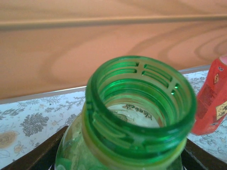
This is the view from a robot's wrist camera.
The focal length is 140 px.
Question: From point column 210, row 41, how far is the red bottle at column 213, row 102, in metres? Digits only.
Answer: 0.394

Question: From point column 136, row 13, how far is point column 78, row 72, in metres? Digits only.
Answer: 0.237

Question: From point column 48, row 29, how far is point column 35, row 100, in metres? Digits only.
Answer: 0.191

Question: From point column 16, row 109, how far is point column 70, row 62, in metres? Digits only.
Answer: 0.182

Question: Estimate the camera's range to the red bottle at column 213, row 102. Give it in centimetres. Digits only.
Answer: 25.4

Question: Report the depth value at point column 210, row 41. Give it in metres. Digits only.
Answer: 0.532

